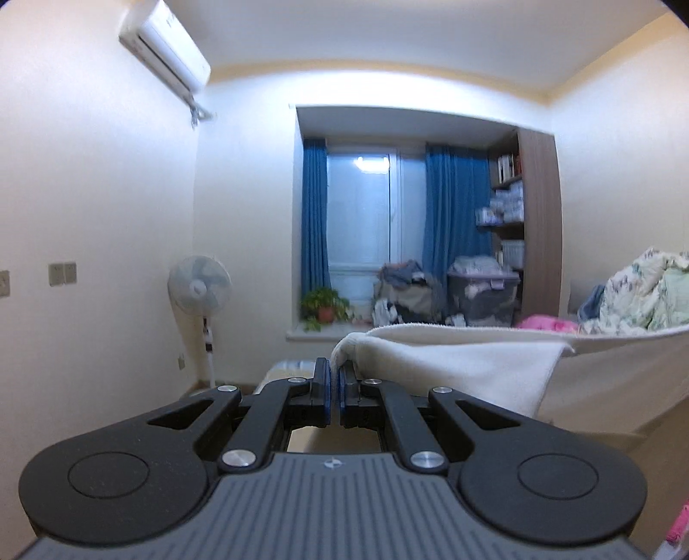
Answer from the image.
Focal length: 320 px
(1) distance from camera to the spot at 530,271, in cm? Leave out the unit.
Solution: 222
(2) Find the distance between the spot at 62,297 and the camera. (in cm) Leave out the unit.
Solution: 99
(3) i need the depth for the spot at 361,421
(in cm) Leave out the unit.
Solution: 10
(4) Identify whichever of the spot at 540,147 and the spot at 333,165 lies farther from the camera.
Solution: spot at 333,165
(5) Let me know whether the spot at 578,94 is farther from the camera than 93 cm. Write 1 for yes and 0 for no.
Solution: 1
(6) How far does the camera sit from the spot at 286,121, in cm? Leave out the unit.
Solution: 224
